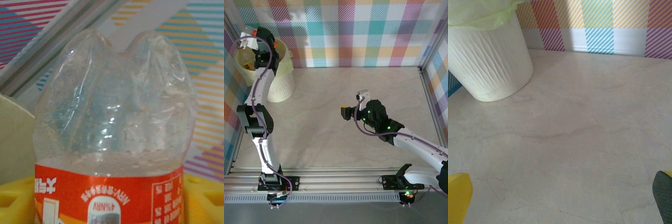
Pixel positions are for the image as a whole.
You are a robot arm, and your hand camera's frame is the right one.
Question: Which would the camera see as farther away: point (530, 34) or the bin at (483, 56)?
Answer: Point (530, 34) is further away.

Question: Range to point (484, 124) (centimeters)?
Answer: 48.2cm from the camera.

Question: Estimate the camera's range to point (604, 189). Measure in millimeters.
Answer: I'd say 302mm.

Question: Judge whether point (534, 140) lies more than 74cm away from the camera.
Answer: no

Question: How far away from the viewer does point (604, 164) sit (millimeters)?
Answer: The depth is 329mm.

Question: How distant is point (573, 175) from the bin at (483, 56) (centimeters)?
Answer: ~33.8cm

